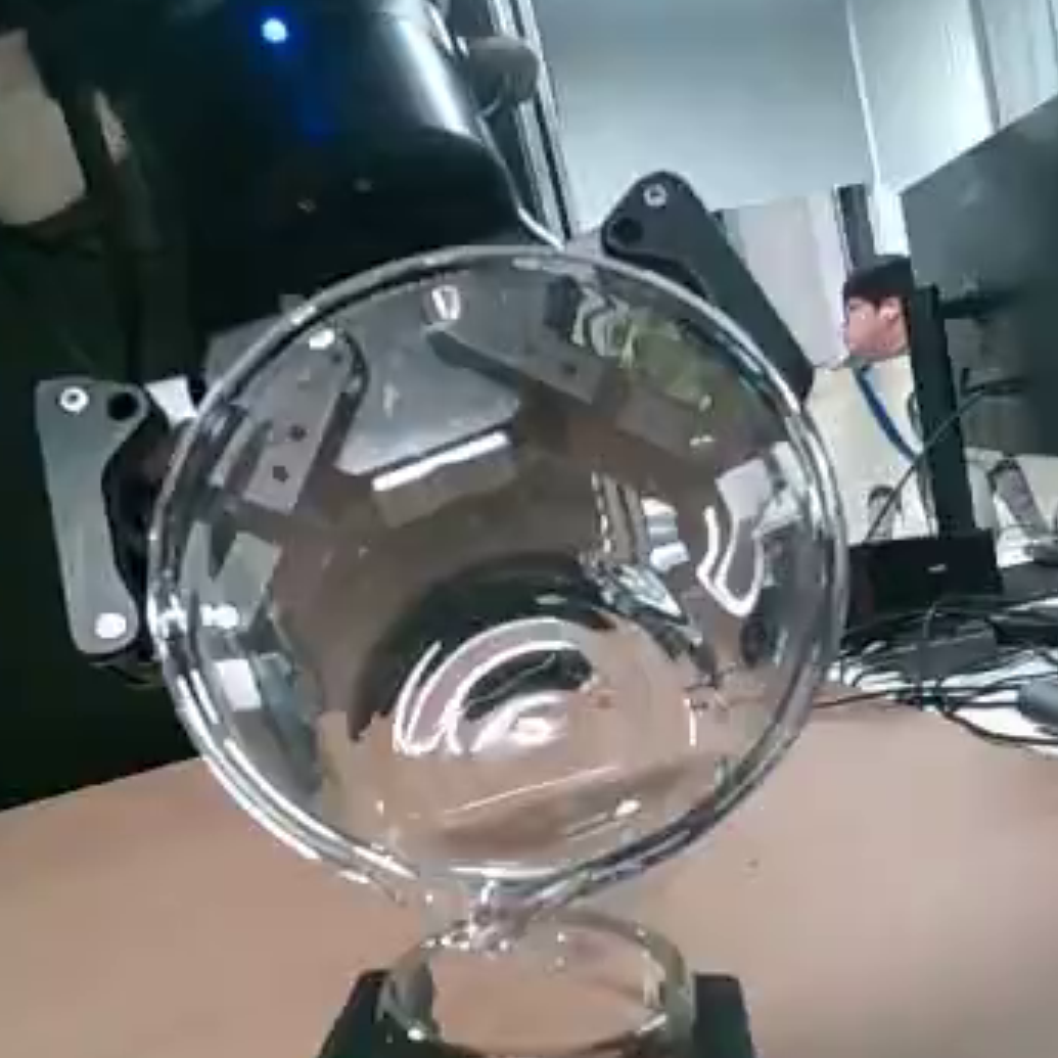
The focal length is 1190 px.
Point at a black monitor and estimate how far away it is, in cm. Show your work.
Location: (1016, 259)
Edges: (989, 139), (1038, 451)
Span in pixels = √((1038 - 989)² + (451 - 139)²) = 316 px
Real span ≈ 30.9 cm
Distance = focal length · real span / span in pixels = 1190 · 30.9 / 316 = 116.4 cm
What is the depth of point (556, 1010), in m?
0.138
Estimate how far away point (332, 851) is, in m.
0.187
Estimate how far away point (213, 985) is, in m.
0.684
